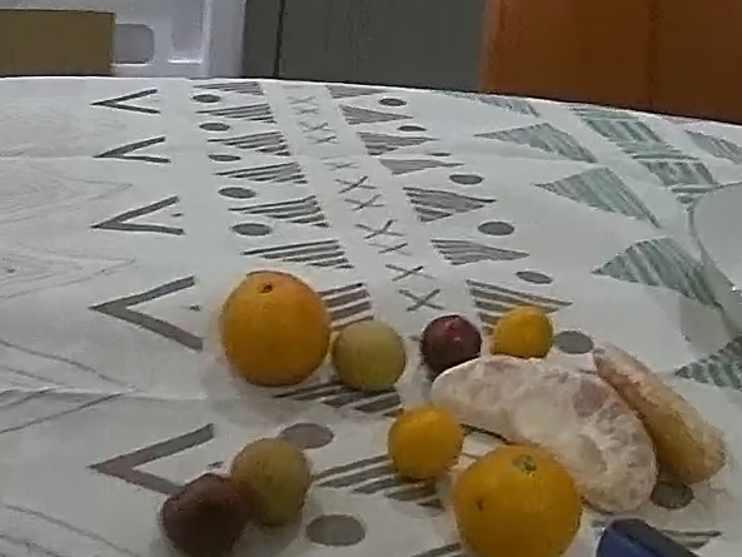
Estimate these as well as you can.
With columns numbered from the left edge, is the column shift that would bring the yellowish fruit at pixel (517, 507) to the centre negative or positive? Negative
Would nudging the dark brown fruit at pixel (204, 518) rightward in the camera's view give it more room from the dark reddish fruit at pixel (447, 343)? No
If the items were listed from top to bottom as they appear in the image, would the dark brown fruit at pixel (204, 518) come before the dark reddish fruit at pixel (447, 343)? No
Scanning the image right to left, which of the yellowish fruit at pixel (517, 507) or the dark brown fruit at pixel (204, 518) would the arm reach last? The dark brown fruit
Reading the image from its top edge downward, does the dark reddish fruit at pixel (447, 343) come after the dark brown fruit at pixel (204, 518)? No
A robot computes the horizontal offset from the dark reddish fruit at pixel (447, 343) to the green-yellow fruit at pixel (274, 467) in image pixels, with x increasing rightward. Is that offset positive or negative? Negative
